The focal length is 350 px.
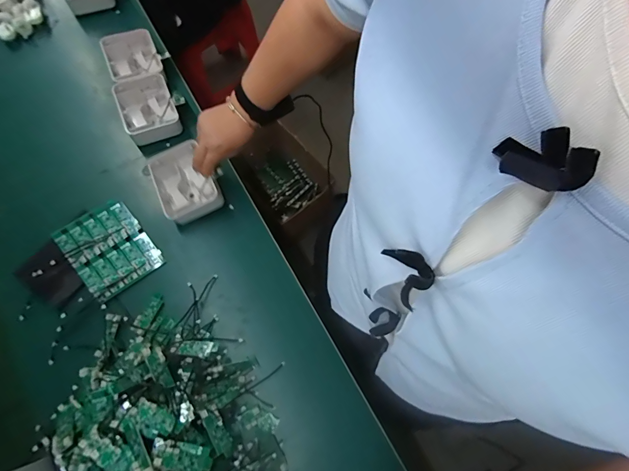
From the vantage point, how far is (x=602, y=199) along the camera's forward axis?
15.8 centimetres

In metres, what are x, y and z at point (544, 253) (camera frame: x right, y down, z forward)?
(0.117, 0.009, 0.178)

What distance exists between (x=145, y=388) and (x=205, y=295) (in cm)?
16.1

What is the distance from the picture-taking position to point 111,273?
577 mm

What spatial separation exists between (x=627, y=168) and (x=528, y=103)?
2.01 inches

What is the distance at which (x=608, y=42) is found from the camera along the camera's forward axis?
146mm

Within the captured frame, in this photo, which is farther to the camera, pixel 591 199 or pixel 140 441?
pixel 140 441

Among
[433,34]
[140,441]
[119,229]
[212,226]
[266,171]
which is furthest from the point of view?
[266,171]

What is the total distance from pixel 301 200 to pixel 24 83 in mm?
762

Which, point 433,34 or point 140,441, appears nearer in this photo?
point 433,34

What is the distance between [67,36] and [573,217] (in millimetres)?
1007

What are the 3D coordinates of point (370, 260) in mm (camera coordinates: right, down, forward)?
(44, 20, 277)

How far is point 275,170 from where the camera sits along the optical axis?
4.418 feet

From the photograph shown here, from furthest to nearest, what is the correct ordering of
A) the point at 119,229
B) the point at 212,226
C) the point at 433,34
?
the point at 212,226, the point at 119,229, the point at 433,34

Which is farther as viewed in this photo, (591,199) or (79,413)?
(79,413)

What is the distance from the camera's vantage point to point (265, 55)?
468 mm

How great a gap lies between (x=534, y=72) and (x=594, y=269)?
0.098 meters

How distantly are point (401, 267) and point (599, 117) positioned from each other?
0.137 meters

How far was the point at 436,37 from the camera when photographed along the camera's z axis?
0.669 feet

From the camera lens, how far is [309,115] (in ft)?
3.376

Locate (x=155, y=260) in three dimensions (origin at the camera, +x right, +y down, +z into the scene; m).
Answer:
(-0.272, 0.043, 0.595)

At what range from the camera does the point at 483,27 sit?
18.3 cm

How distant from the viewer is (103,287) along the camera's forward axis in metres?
0.565
